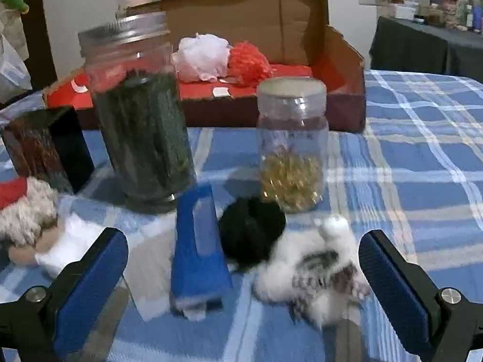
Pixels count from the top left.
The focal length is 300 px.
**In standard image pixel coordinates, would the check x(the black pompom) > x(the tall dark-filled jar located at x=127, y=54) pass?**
Yes

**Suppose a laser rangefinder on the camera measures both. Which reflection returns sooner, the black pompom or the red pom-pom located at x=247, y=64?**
The black pompom

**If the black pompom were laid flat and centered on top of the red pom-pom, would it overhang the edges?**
No

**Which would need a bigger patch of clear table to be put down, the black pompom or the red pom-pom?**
The red pom-pom

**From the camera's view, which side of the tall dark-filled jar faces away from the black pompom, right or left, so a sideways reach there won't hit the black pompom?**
Left

